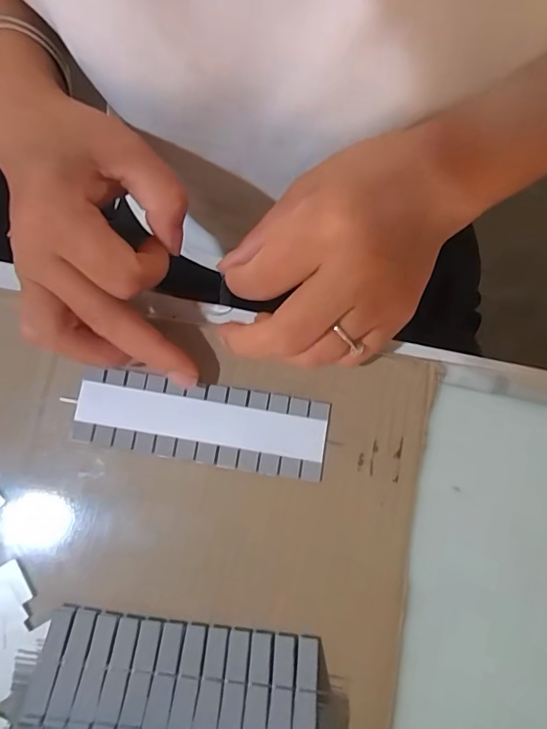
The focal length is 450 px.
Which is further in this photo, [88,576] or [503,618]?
[503,618]

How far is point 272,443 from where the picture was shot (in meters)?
0.225

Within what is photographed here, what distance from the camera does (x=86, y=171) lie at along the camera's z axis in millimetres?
189

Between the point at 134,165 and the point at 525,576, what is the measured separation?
0.289 metres

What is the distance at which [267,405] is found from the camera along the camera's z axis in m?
0.228

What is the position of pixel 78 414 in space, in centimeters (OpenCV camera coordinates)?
(-9.9, 2.5, 22.7)

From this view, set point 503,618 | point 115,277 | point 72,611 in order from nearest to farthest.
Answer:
point 115,277
point 72,611
point 503,618

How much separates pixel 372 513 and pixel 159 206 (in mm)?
178

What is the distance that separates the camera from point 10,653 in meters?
0.213

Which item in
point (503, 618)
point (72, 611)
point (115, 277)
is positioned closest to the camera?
point (115, 277)

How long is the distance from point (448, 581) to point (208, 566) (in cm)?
14.4

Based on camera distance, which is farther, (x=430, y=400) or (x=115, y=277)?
(x=430, y=400)

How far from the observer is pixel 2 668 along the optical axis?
211 millimetres

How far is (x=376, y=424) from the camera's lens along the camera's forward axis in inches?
8.95

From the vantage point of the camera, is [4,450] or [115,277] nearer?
[115,277]

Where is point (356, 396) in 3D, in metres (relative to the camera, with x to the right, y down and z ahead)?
(0.043, 0.016, 0.229)

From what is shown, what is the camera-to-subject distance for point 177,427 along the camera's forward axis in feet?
0.742

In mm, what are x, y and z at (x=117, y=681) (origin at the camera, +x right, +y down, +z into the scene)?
(-70, 143, 202)

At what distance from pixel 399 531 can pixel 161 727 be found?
0.445 feet

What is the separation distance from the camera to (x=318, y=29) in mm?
180

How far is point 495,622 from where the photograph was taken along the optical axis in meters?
0.250

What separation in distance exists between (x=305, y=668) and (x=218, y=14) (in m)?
0.287

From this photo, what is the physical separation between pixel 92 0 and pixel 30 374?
179mm
